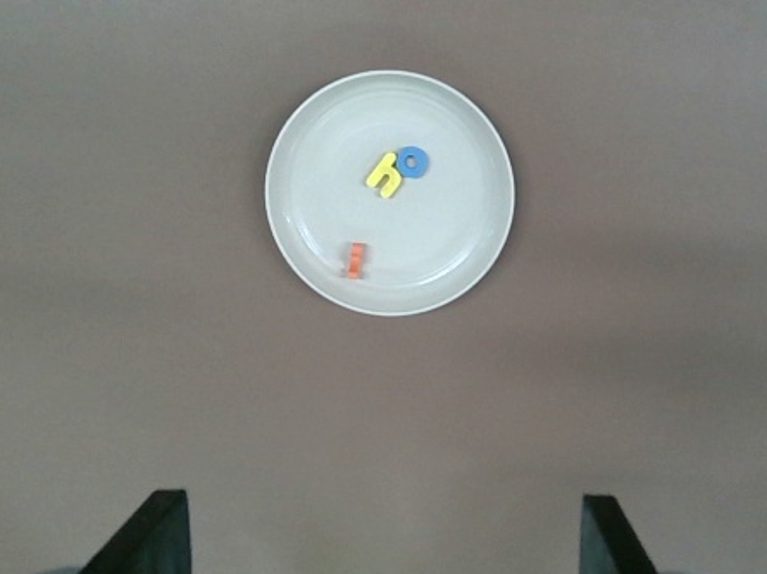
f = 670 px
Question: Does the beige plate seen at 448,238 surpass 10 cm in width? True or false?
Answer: True.

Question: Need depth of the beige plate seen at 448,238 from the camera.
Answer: 56.2 cm.

